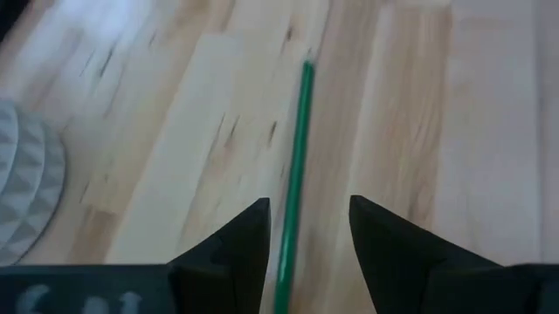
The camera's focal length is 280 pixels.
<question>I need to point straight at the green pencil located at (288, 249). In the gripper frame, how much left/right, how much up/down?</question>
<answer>left by 0.007 m, down by 0.041 m</answer>
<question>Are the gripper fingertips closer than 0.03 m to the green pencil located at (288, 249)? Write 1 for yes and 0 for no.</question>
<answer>0</answer>
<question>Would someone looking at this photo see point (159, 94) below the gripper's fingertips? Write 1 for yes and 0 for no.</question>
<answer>0</answer>
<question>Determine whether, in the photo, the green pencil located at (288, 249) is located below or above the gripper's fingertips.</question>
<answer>below</answer>
